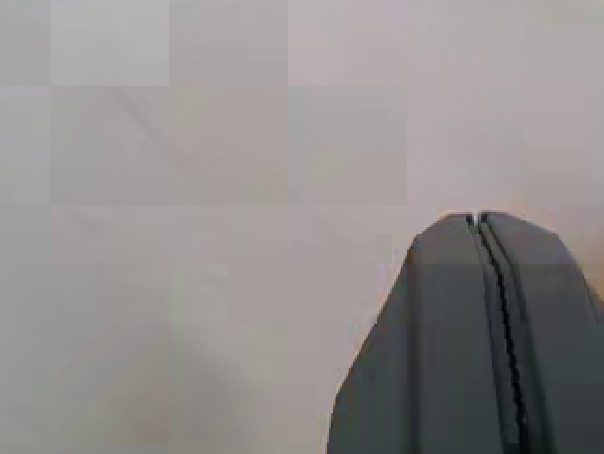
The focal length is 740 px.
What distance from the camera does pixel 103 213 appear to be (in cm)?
13.8

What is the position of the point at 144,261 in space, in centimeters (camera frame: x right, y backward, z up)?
(-2.7, -13.4, -0.6)

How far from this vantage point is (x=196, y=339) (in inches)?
5.01

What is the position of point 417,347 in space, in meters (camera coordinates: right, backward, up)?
(0.010, -0.066, -0.011)

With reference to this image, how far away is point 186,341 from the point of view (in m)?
0.126

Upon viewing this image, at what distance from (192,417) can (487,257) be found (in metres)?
0.060

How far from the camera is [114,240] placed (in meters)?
0.134

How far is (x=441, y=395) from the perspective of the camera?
0.061m

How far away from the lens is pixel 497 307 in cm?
7.0

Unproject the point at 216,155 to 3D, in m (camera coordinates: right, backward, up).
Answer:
(-0.018, -0.158, 0.015)

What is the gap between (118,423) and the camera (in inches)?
4.44

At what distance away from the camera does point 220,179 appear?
154 mm

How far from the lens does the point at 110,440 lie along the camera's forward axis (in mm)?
111
